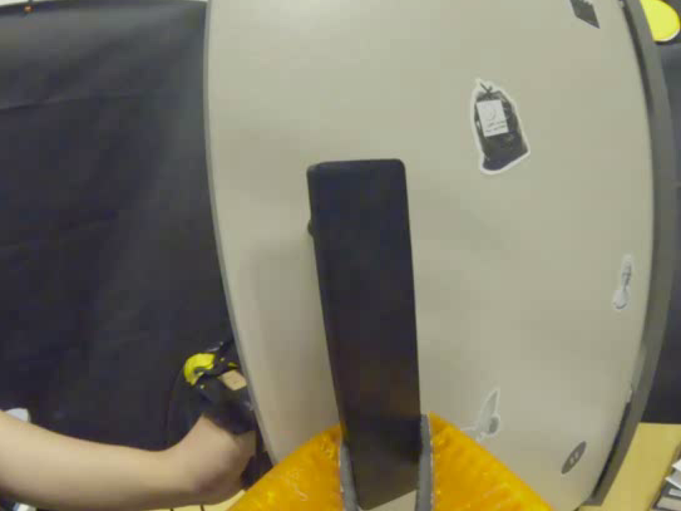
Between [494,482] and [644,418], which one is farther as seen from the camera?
[644,418]

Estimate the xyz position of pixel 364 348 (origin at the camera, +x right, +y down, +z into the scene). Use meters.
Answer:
(0.006, 0.029, 0.109)

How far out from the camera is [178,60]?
64.4 cm

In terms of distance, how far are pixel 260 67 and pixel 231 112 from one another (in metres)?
0.020

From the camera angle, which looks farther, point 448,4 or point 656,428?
point 656,428

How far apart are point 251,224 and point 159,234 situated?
64.8cm

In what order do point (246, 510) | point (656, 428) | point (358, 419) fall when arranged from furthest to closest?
point (656, 428)
point (358, 419)
point (246, 510)

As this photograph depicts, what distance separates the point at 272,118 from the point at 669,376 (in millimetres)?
934

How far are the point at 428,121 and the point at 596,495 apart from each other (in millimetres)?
485

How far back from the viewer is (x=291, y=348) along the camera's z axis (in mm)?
127

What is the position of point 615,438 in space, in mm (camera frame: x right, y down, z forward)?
(272, 210, 296)

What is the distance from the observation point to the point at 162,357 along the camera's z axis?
2.312 ft

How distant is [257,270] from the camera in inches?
4.70

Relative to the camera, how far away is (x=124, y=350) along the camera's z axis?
66.6 centimetres

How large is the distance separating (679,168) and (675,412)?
23.78 inches

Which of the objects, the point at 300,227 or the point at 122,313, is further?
the point at 122,313

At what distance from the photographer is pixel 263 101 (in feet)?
0.376

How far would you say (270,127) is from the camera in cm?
11.7

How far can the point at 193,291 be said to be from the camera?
0.728m

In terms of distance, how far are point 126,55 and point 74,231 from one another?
371mm

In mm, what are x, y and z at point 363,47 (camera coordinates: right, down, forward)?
(6, -85, 127)

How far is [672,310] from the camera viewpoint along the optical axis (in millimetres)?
600

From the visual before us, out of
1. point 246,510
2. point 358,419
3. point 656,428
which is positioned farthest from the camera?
point 656,428
